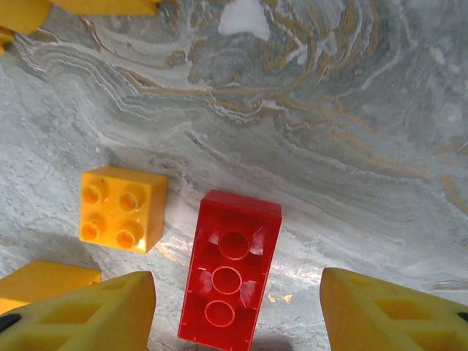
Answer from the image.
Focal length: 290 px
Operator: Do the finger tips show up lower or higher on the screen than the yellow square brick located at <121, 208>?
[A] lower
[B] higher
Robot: [A]
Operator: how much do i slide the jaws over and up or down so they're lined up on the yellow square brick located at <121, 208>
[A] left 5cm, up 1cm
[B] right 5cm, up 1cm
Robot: [A]
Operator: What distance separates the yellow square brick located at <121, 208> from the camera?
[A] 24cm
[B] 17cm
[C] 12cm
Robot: [C]
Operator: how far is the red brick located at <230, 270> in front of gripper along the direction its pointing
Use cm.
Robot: 2cm
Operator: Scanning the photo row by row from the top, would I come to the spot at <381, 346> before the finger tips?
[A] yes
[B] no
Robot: [B]
